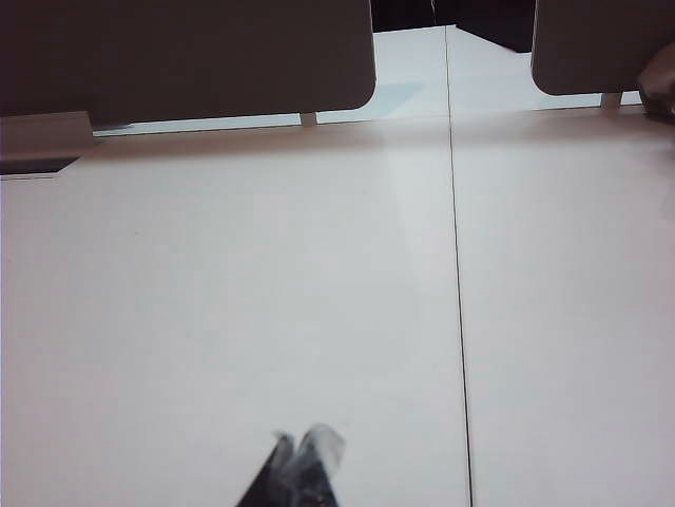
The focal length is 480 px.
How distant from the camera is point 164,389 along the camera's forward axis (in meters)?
0.300

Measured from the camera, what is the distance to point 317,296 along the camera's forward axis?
361mm

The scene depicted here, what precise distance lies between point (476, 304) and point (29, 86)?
73.7cm

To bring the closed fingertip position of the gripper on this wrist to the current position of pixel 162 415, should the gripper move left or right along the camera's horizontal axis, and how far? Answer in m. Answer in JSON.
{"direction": "left", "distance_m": 0.097}

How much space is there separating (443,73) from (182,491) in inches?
32.18

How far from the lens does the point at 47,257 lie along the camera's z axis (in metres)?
0.460

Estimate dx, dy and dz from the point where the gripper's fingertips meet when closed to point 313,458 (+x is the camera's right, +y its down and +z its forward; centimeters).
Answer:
(-0.6, 6.9, 15.1)

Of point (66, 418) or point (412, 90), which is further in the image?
point (412, 90)

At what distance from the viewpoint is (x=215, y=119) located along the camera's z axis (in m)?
0.758

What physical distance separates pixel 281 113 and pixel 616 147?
43.0 centimetres

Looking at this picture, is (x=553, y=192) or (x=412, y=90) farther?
(x=412, y=90)

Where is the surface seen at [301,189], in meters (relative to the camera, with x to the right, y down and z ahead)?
(-0.047, -0.068, 0.526)

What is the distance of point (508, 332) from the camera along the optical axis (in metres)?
0.307

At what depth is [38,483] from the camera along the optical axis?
252 millimetres

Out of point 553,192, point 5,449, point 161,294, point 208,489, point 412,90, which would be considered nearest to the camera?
point 208,489

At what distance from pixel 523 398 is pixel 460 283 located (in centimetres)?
10.8

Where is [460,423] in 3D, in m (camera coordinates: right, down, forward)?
(0.062, 0.090, 0.255)

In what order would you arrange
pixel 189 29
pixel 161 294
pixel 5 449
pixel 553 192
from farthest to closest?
pixel 189 29
pixel 553 192
pixel 161 294
pixel 5 449

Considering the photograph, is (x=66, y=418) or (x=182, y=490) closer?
(x=182, y=490)

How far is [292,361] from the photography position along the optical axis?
1.007 feet

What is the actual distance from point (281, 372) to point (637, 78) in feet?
1.889

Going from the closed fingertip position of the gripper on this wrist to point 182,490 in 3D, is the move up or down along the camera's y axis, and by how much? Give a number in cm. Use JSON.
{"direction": "down", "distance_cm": 8.1}

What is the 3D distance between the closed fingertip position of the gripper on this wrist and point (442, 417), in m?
0.182

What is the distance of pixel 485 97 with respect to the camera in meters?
0.724

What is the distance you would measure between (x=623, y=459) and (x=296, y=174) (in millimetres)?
427

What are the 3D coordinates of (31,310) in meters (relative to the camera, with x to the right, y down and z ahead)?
(-0.252, 0.047, 0.388)

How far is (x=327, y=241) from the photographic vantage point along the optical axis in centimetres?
42.7
